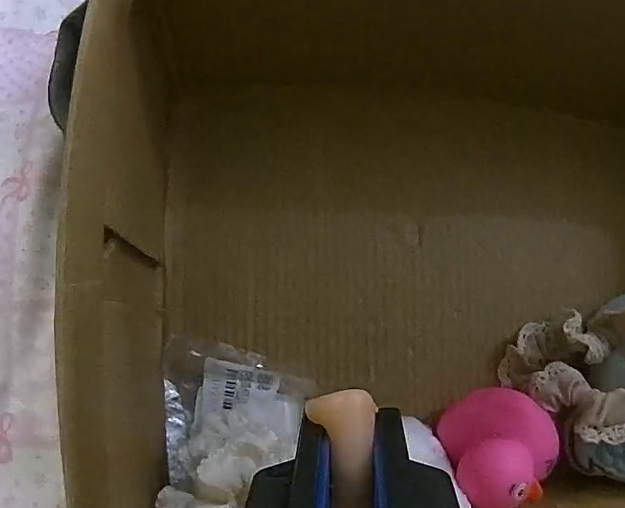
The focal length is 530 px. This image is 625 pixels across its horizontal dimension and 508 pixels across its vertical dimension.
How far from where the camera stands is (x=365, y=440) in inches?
4.11

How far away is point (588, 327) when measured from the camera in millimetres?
199

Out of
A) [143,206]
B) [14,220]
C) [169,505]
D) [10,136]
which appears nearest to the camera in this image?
[169,505]

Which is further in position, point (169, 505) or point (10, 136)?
point (10, 136)

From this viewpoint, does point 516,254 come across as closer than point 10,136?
Yes

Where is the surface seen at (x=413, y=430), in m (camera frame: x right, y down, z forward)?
(0.037, 0.066, 0.187)

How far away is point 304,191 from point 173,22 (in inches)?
3.44

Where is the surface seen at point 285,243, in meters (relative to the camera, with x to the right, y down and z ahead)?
(-0.011, -0.004, 0.213)

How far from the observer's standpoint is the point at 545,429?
6.82 inches

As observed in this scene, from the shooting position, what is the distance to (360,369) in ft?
0.674

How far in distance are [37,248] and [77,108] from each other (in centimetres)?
14.8

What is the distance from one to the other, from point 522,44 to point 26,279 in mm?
236

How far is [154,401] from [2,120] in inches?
7.74

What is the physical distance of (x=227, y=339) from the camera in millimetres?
203

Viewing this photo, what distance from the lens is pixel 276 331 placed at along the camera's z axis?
20.6cm

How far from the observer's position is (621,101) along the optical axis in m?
0.212

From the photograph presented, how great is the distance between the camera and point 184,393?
0.637 feet

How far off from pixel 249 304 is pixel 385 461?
0.402 feet

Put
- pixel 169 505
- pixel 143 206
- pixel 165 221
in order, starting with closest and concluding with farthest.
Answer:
pixel 169 505
pixel 143 206
pixel 165 221

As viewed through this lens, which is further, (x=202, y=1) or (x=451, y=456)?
(x=451, y=456)

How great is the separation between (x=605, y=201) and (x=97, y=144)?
225mm

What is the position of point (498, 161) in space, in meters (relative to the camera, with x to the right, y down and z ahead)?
(0.084, -0.043, 0.227)

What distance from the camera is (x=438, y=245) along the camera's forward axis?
0.716 feet
